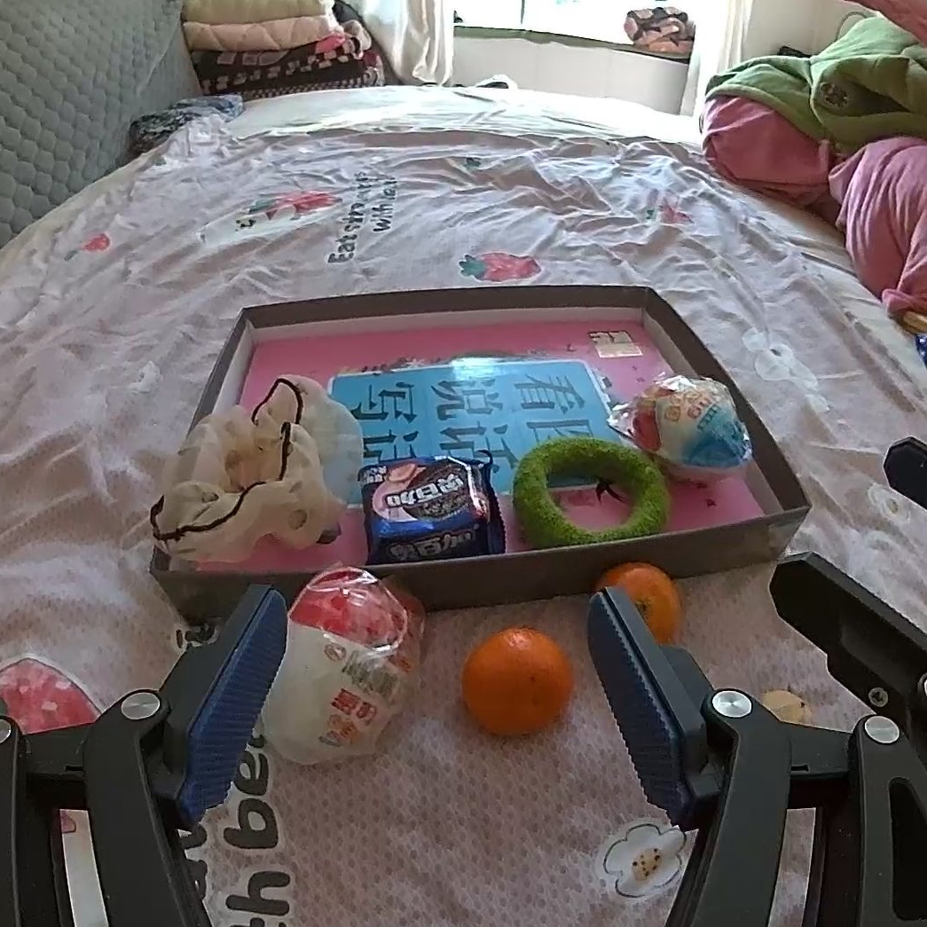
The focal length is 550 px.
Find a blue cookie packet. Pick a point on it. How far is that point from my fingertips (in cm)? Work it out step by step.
Where the fingertips would meet: at (441, 594), depth: about 13.1 cm
Blue cookie packet: at (431, 509), depth: about 22.9 cm
Forward = object depth - fingertip depth = 22.9 - 13.1 = 9.8 cm
Right of the fingertips: about -0.4 cm
Down from the fingertips: about -1.1 cm
Straight-line distance = sqrt(forward^2 + right^2 + down^2) = sqrt(9.8^2 + (-0.4)^2 + (-1.1)^2) = 9.9 cm
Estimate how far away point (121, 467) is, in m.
0.282
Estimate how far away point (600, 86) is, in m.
2.328
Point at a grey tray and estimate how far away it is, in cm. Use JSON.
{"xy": [496, 580], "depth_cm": 21.6}
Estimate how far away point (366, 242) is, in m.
0.499
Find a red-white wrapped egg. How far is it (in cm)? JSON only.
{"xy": [345, 669], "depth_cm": 16.0}
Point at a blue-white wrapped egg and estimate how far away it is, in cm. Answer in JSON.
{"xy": [691, 425], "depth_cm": 24.2}
